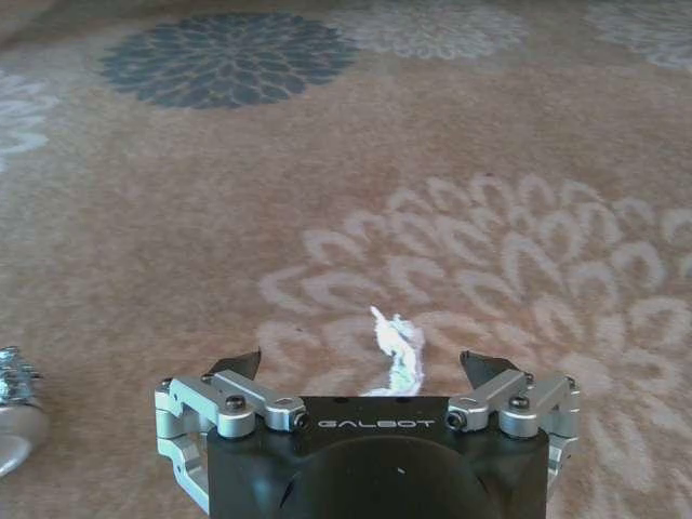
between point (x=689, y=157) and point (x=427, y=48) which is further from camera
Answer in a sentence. Seen from the camera, of point (x=689, y=157) and point (x=427, y=48) the further one is point (x=427, y=48).
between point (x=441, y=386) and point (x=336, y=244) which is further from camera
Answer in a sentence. Seen from the camera, of point (x=441, y=386) and point (x=336, y=244) the further one is point (x=336, y=244).
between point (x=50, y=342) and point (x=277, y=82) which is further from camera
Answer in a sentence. Seen from the camera, of point (x=50, y=342) and point (x=277, y=82) the further one is point (x=277, y=82).
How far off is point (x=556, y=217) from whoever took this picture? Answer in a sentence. Along the camera's viewing axis, point (x=556, y=217) is 14.6 inches out.
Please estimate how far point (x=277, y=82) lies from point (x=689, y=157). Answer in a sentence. distance from point (x=277, y=82) to point (x=689, y=157) is roughly 19.0 inches
